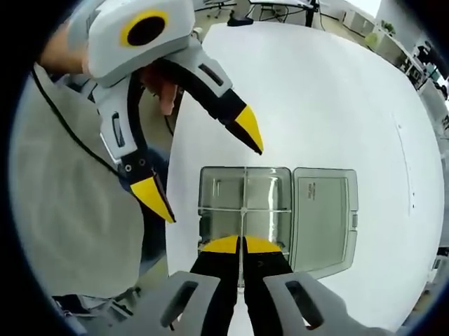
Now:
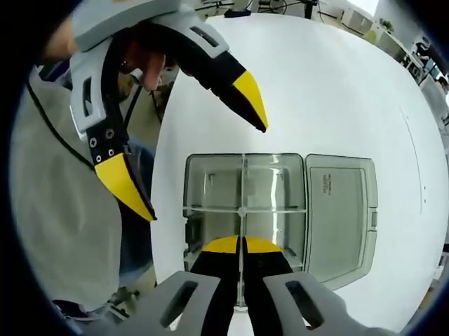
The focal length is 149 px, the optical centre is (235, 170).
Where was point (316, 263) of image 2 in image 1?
[303, 255]
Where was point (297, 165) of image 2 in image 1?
[287, 176]
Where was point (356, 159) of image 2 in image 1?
[339, 170]
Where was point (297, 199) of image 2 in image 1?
[287, 202]
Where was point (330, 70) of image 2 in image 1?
[325, 85]
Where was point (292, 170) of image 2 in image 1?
[284, 179]
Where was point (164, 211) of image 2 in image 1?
[179, 211]
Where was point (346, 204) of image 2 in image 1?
[329, 207]
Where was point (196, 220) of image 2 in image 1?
[206, 217]
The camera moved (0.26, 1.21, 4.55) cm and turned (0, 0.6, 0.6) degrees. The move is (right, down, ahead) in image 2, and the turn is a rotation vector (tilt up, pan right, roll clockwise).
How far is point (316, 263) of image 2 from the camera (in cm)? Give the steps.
In image 1: (303, 255)
Lens distortion: too large to triangulate
Depth by eye ≈ 13.2 cm
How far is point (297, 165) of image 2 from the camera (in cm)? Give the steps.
In image 1: (287, 176)
Lens distortion: too large to triangulate
Depth by eye ≈ 14.2 cm
